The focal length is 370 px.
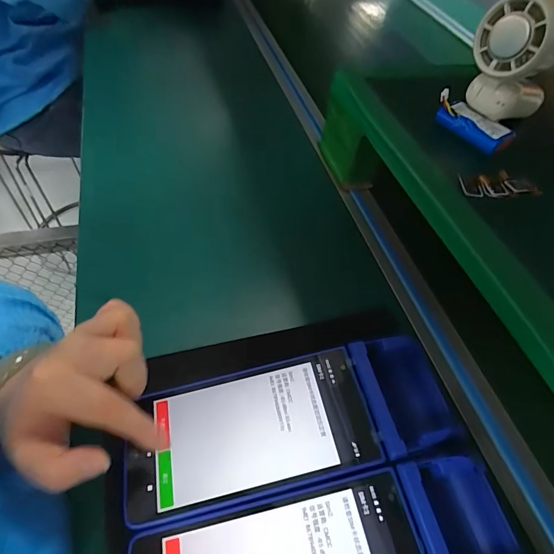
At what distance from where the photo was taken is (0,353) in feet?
0.831

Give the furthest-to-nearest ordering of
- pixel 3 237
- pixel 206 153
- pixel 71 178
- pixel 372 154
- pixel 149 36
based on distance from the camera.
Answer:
1. pixel 71 178
2. pixel 206 153
3. pixel 149 36
4. pixel 3 237
5. pixel 372 154

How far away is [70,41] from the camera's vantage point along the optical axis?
0.648 meters

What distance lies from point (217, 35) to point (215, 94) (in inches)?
10.91

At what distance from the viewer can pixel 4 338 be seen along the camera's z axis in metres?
0.262

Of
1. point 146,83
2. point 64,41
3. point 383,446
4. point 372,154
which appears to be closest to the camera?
point 383,446

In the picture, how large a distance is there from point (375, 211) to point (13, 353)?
392 millimetres

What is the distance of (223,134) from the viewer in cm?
118.0

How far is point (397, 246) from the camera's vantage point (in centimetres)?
41.5

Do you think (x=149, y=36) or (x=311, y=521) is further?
(x=149, y=36)

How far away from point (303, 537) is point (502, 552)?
0.397ft

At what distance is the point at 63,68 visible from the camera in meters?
0.694

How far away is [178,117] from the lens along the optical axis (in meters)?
1.079

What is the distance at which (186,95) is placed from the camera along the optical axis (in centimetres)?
100.4

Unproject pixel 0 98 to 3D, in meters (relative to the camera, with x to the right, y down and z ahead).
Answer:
(-0.553, -0.356, 0.748)

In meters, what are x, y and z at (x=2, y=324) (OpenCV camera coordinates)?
(-0.199, 0.034, 0.270)

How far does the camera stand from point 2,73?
0.722 metres

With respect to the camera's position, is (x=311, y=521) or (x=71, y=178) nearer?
(x=311, y=521)

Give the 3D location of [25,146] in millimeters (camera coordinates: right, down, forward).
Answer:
(-561, -292, 835)

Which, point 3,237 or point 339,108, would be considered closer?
point 339,108

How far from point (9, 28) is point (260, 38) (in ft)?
1.471

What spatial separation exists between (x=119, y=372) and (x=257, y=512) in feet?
0.380

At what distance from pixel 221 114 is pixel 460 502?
1.098 meters
